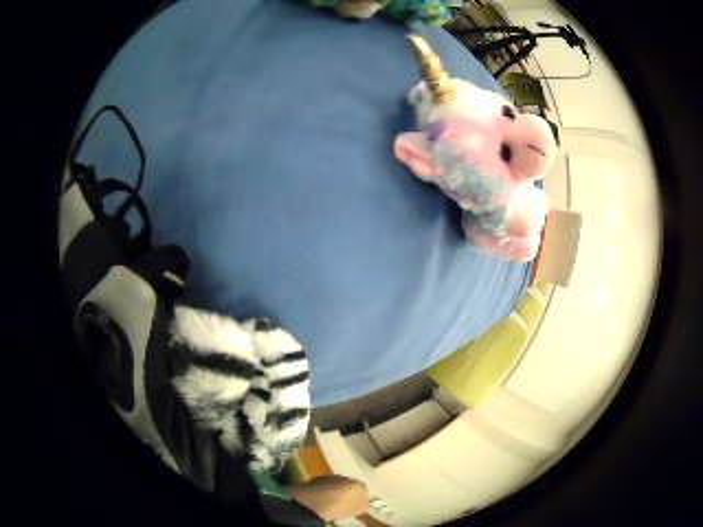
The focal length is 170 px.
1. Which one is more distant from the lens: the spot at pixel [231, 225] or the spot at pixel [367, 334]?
The spot at pixel [367, 334]
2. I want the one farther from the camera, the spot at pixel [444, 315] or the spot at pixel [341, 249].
The spot at pixel [444, 315]
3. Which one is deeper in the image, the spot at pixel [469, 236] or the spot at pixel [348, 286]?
The spot at pixel [469, 236]
